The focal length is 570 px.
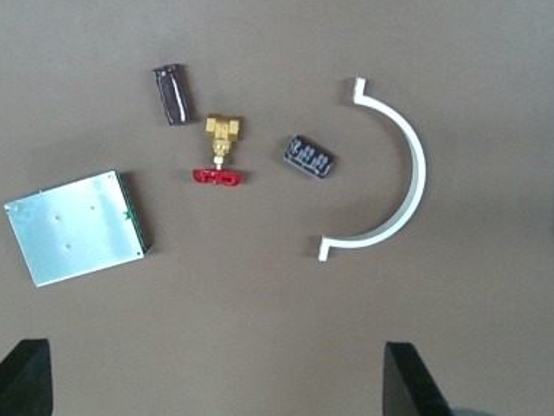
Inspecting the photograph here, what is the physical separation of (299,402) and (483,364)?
0.217 m

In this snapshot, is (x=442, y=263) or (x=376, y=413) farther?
(x=376, y=413)

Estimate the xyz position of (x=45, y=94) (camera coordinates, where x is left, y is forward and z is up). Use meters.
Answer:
(0.254, 0.601, 0.125)

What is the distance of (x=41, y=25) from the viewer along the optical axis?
582 mm

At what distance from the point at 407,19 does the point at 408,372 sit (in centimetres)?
51.0

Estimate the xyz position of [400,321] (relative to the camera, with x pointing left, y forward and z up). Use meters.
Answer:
(-0.139, 0.662, -0.128)

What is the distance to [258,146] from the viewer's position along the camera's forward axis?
613mm

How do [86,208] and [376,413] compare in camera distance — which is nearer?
[86,208]

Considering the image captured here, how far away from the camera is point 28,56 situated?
0.590 m

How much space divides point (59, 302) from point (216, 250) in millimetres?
199

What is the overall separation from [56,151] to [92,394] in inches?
11.75

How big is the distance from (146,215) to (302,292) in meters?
0.197

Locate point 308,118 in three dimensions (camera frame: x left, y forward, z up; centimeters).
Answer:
(-3.3, 60.5, 9.6)

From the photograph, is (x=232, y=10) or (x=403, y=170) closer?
(x=232, y=10)

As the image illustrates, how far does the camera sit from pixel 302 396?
0.688 m

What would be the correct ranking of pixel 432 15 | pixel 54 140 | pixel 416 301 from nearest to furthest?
pixel 432 15 < pixel 54 140 < pixel 416 301

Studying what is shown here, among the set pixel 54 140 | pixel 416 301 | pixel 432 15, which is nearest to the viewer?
pixel 432 15

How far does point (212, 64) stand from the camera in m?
0.591

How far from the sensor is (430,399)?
0.408ft

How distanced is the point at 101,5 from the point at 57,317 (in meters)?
0.363

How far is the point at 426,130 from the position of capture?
0.607 metres

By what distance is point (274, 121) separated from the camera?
60.6cm

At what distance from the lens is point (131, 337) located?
67.2 cm
